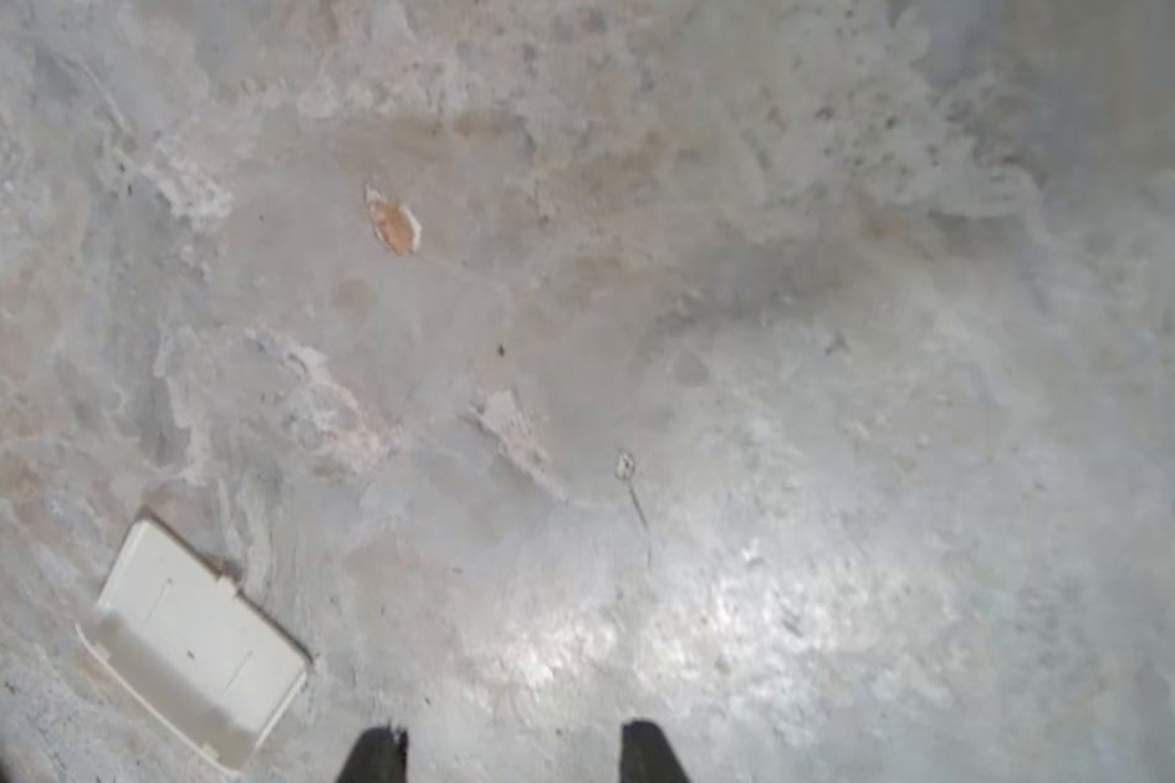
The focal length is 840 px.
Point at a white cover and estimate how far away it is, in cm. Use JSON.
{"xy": [195, 651], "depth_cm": 19.0}
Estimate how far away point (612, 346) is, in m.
0.14
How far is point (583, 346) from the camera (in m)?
0.14
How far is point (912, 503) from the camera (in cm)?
12.6
